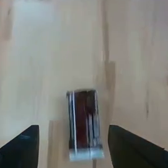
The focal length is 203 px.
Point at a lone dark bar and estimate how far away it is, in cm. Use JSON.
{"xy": [85, 123], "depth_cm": 19.6}
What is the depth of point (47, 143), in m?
0.198
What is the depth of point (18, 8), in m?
0.220
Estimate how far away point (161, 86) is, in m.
0.216
